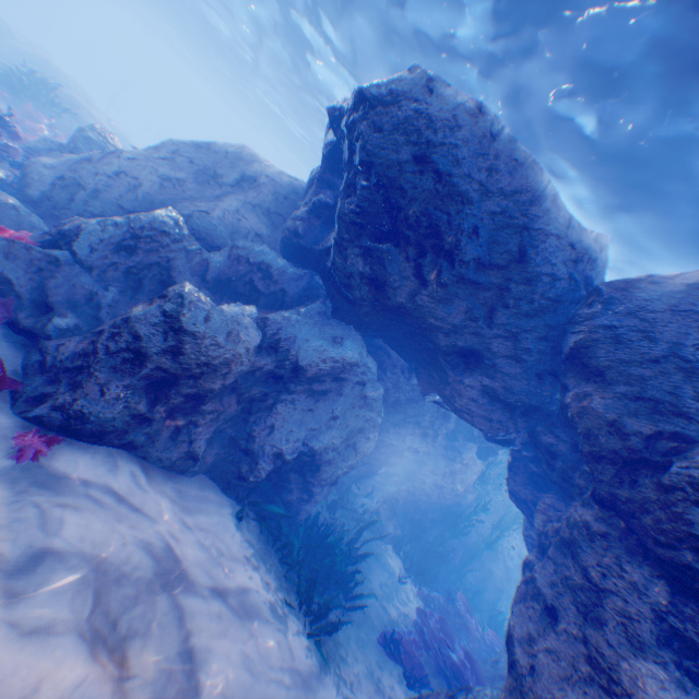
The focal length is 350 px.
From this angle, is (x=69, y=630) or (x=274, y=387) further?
(x=274, y=387)

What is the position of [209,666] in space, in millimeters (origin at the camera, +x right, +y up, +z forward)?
(-1371, -3099, 3414)

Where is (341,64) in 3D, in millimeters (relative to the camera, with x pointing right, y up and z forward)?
(-388, 13483, 16562)

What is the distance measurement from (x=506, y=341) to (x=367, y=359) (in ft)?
9.17

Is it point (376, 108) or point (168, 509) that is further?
point (376, 108)

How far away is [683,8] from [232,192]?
29.3 feet

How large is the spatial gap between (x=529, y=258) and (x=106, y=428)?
636cm

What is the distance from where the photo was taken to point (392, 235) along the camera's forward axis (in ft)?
19.2

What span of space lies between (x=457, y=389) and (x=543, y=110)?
9075mm

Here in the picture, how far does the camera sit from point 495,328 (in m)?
5.83

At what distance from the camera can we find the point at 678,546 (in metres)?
3.49

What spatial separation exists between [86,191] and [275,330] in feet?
17.0

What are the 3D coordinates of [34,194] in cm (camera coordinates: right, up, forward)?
(-675, 331, 749)

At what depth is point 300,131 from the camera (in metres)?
32.9

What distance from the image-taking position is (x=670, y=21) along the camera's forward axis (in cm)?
627

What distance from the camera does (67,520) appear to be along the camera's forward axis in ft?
11.1

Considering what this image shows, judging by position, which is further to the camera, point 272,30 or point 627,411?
point 272,30

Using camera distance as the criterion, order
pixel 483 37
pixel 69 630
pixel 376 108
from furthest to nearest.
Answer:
pixel 483 37, pixel 376 108, pixel 69 630

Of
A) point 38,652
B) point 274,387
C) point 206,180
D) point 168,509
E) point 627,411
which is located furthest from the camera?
point 206,180

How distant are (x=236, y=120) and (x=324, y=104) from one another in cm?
4812

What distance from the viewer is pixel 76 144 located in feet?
31.3

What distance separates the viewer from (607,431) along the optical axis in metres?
4.49

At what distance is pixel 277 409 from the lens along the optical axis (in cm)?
662
